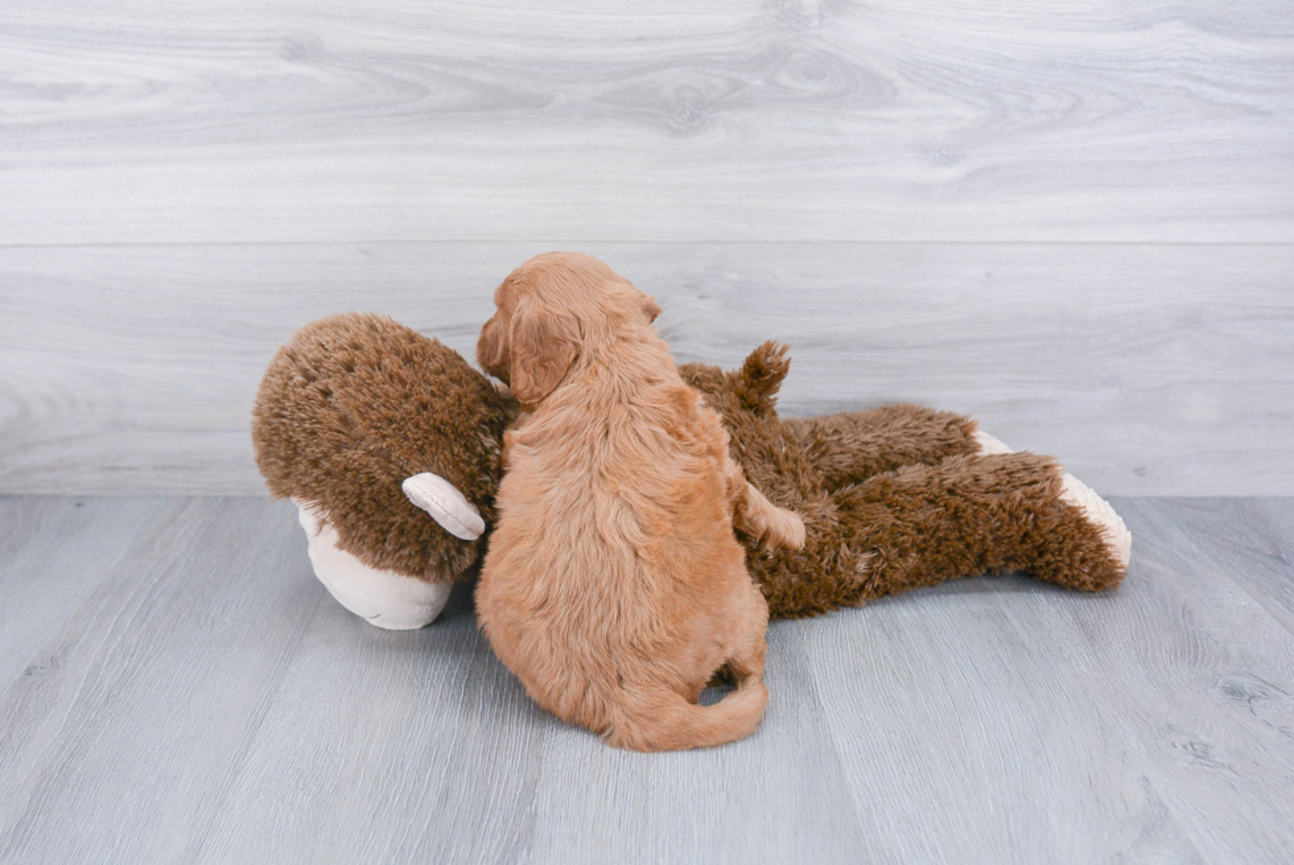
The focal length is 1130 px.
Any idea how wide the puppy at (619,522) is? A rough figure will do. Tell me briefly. Something like 0.15 metres.
